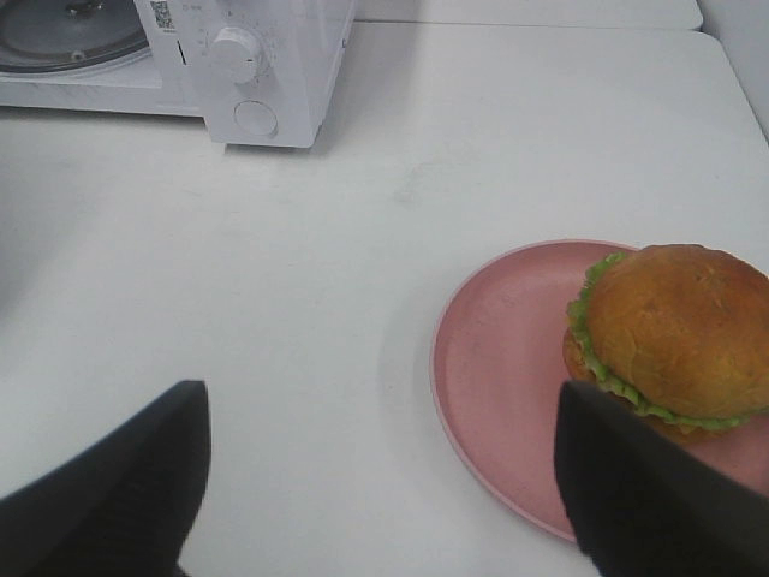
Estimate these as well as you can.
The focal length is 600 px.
Q: Do you need to move left to be aligned with the burger at column 673, row 331?
1. Yes
2. No
A: 2
Q: Please say if the round pink plate at column 499, row 361 is on the left or right of the tool.
1. right
2. left
A: 1
Q: In the direction the gripper is pointing, how far off is the burger at column 673, row 331?
1. 5.4 cm
2. 9.6 cm
3. 17.2 cm
4. 3.0 cm
A: 3
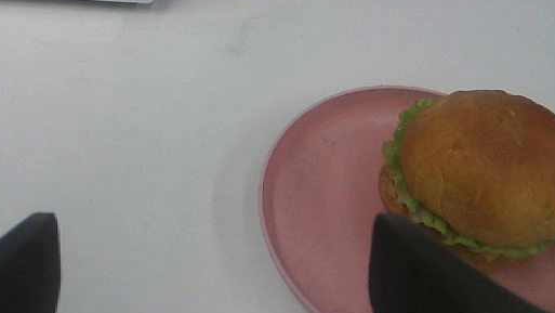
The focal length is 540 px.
Q: Do you need to move left to be aligned with the burger at column 478, row 168?
1. Yes
2. No
A: 2
Q: Please say if the round pink plate at column 325, row 195 is on the left or right of the tool.
1. left
2. right
A: 2
Q: In the direction the gripper is pointing, how far off is the burger at column 478, row 168?
1. 10.3 cm
2. 17.2 cm
A: 2
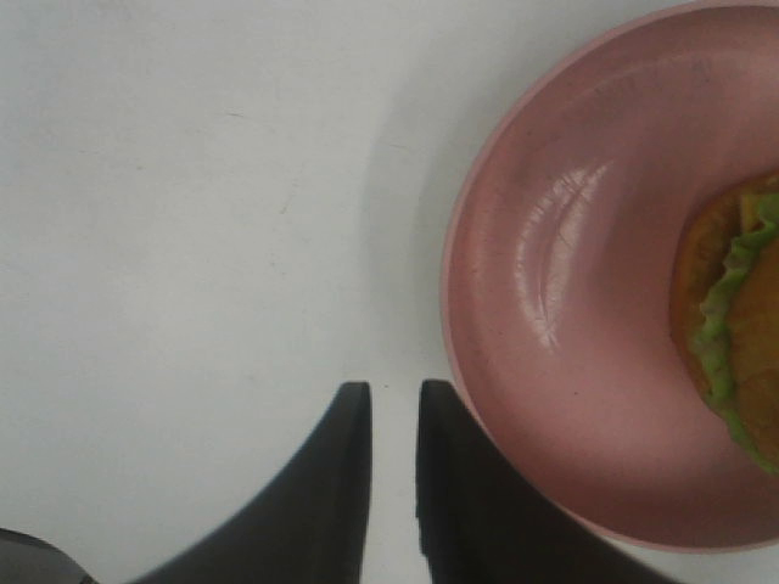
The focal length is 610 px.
Q: Do you need to move left to be aligned with the burger at column 743, row 315?
1. No
2. Yes
A: 1
Q: Please say if the round pink plate at column 571, row 281 is on the left or right of the tool.
1. left
2. right
A: 2
Q: In the direction the gripper is pointing, how far off is the round pink plate at column 571, row 281?
1. 13.4 cm
2. 6.1 cm
3. 9.1 cm
4. 19.9 cm
A: 1
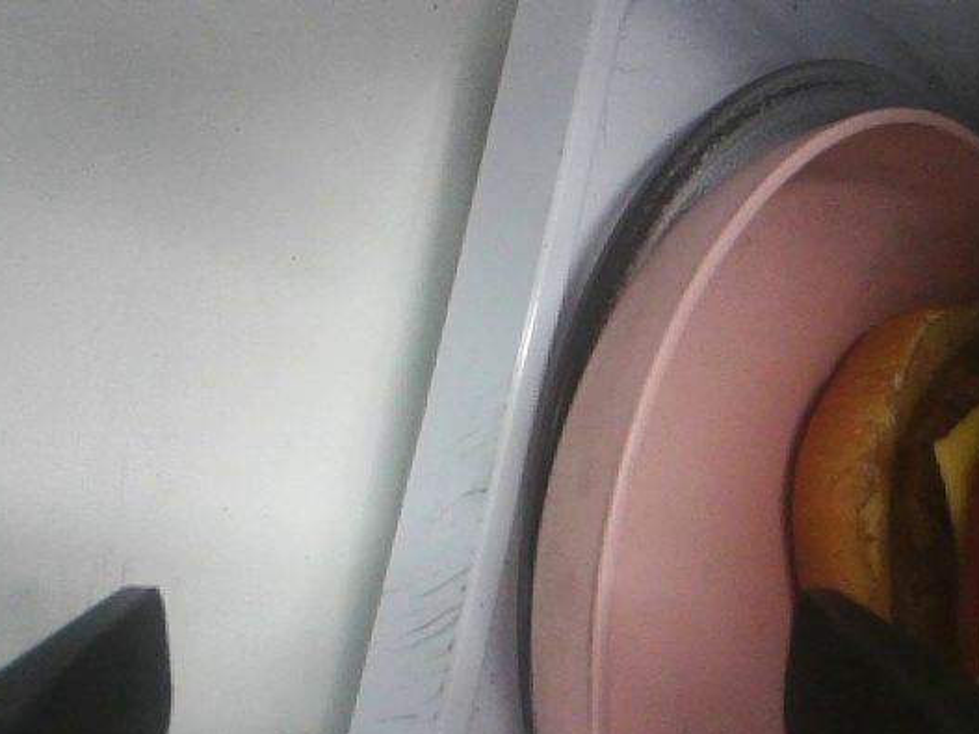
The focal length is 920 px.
Q: Do you need to move left to be aligned with the burger at column 966, row 500?
1. Yes
2. No
A: 2
Q: Please say if the pink plate at column 704, row 556 is on the left or right of the tool.
1. right
2. left
A: 1
Q: In the direction the gripper is pointing, how far off is the burger at column 966, row 500?
1. 7.1 cm
2. 4.8 cm
A: 1
